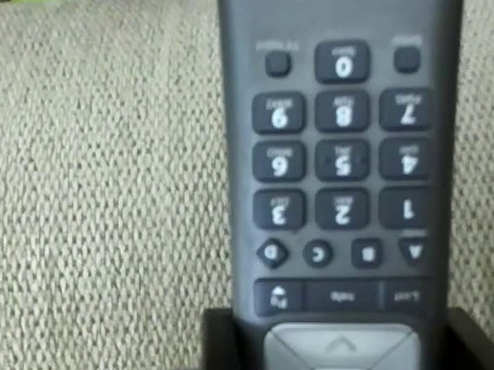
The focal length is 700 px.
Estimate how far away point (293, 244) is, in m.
0.151
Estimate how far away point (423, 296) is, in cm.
15.0
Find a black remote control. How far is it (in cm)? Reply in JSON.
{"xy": [339, 12], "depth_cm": 14.0}
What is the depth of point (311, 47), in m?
0.143
